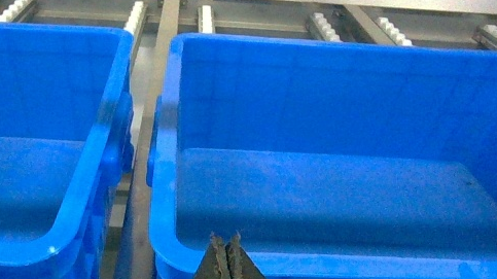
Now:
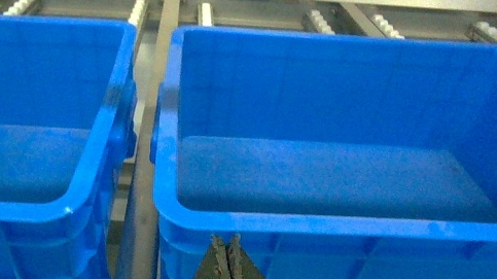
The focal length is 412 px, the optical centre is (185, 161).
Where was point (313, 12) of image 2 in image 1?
[316, 15]
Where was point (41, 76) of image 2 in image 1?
[33, 86]
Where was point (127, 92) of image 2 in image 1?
[122, 107]
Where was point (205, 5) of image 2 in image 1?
[205, 8]
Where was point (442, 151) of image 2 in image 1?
[455, 164]
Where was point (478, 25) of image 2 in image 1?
[486, 28]
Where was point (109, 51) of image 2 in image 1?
[104, 61]
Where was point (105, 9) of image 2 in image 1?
[103, 12]
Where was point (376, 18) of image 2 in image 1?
[381, 20]
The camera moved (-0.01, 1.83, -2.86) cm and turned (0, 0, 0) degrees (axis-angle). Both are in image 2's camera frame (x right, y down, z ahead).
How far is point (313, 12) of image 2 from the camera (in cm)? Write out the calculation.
Match in image 1: (316, 15)
Lens distortion: small
With the camera's turn undone = (316, 15) rotated by (0, 0, 0) degrees = (316, 15)
Disparity in x = 316 − 313 = 3 px, too small to triangulate
Depth by eye ≈ 107.8 cm
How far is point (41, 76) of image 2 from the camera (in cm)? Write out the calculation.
Match in image 1: (33, 86)
Lens distortion: small
With the camera's turn undone = (33, 86) rotated by (0, 0, 0) degrees = (33, 86)
Disparity in y = 86 − 76 = 10 px
Pixels from centre = 86 − 161 = -75 px
Depth = (focal length × move down − pixels from centre × move ahead) / disparity = (412 × 1.83 − (-75) × (-2.86)) / 10 = (753.96 − 214.5) / 10 = 539.46 / 10 = 53.9 cm
